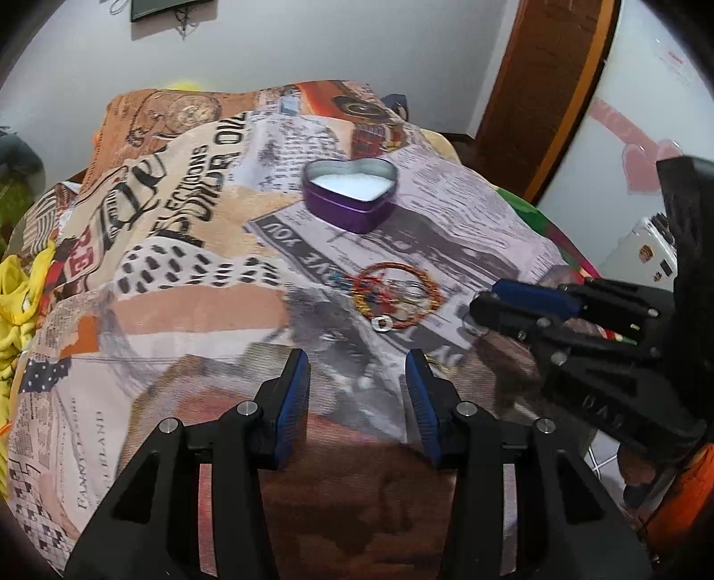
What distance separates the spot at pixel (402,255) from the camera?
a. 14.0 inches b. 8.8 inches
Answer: b.
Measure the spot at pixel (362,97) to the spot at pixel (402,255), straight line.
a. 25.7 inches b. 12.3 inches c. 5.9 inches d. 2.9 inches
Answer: a.
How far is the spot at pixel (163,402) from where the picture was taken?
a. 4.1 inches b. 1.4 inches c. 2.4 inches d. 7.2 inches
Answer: a.
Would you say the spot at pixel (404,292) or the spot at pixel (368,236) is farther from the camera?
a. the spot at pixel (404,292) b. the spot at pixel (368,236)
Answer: b.
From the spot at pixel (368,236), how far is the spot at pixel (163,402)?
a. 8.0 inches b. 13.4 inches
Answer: a.
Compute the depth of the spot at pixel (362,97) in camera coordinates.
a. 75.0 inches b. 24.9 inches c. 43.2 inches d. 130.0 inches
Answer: b.
